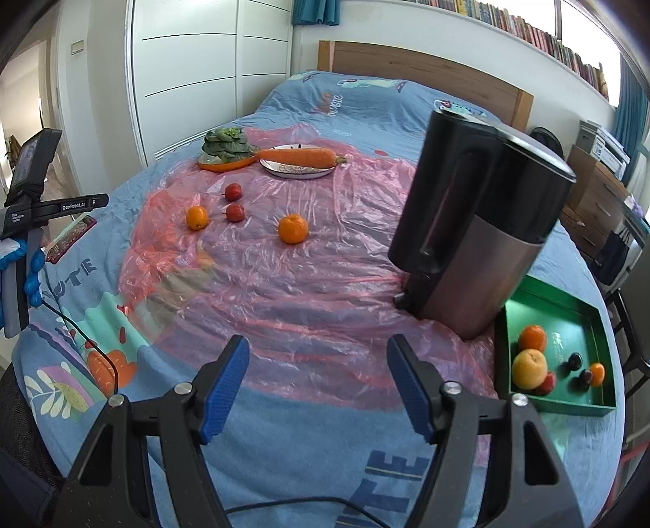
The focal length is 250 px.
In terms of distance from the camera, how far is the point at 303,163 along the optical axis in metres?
0.54

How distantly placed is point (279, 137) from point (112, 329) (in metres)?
0.66

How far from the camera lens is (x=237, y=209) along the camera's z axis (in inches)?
15.47

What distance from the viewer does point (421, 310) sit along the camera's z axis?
0.28 m

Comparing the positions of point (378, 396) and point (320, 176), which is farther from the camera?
point (320, 176)

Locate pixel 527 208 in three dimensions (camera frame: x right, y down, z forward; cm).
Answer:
(17.3, -5.3, 14.6)

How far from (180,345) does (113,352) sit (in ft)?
0.35

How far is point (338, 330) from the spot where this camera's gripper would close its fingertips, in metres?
0.14

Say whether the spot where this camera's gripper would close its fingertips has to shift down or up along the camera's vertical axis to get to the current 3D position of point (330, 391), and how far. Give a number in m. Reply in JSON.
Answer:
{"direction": "down", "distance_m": 0.078}

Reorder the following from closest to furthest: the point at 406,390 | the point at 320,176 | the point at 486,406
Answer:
the point at 486,406
the point at 406,390
the point at 320,176

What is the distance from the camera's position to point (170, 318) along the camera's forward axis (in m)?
0.27

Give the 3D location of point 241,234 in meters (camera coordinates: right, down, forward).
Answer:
(-0.118, -0.059, 0.376)

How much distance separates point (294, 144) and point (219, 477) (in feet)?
2.45

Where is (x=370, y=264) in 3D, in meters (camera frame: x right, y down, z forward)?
(0.074, -0.012, 0.341)

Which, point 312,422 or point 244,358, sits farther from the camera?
point 312,422

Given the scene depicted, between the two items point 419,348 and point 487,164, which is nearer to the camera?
point 487,164

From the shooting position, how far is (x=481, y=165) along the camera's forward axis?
0.15 metres

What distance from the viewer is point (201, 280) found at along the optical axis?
12.16 inches

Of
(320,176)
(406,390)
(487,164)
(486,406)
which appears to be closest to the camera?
(486,406)

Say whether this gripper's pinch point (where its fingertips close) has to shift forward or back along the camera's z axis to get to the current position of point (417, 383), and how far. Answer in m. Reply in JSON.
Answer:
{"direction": "back", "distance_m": 0.052}

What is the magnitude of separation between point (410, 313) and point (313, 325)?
12.0 cm

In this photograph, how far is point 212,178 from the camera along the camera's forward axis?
19.73 inches

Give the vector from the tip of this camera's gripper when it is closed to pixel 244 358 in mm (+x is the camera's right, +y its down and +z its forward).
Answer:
(-35, 3, -21)

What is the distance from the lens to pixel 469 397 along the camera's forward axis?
2.50 inches

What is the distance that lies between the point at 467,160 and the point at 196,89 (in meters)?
1.37

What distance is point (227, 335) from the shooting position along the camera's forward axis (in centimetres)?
25.5

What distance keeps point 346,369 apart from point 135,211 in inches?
20.48
